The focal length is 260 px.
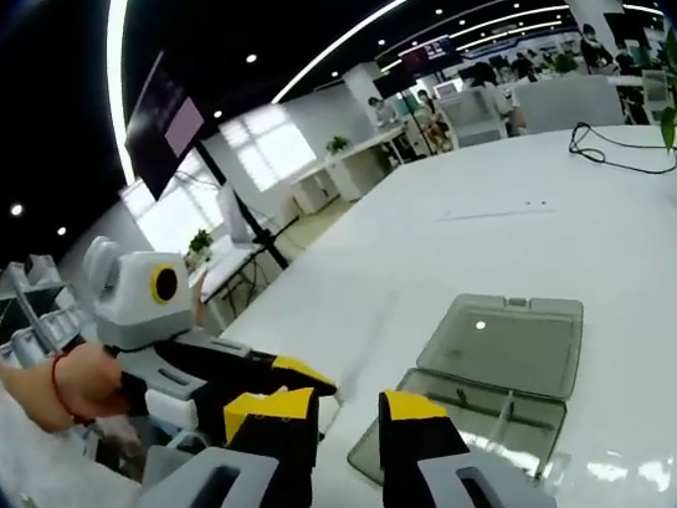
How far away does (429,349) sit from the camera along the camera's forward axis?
25.2 centimetres

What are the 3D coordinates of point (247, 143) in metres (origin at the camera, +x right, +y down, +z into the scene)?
(-1.832, -2.254, 4.774)

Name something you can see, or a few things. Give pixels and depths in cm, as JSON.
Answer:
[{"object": "box", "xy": [497, 348], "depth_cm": 21.5}]

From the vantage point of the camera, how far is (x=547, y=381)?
0.15 m

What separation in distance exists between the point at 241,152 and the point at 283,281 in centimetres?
481.3

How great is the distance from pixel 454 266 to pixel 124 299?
0.42 meters

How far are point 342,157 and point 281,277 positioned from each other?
326.9 centimetres

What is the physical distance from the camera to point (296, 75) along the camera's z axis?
4443 mm

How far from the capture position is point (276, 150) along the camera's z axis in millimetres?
5074

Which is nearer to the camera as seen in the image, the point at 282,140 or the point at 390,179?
the point at 390,179

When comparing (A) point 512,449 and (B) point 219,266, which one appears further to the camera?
(B) point 219,266

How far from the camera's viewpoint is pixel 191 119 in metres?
0.61

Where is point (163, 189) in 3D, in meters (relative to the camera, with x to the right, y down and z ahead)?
(-0.723, -0.280, 0.892)

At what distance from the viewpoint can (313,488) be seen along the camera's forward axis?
0.20 metres

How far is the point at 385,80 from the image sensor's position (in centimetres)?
305.4

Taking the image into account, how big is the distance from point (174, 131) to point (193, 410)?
2.867 ft

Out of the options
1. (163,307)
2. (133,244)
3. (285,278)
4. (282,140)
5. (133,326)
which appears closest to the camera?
(133,326)

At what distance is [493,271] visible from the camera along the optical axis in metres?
0.33
